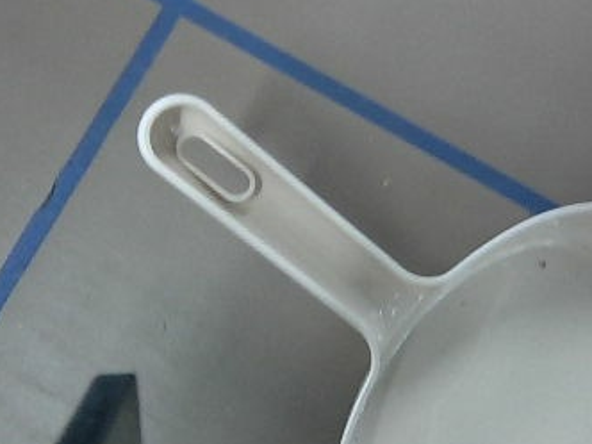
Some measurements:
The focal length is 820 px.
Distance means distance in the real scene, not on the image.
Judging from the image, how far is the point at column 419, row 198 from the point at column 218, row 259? 10.0 centimeters
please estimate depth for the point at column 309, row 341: 38.3 centimeters
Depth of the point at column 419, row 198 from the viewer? 39.4 centimeters
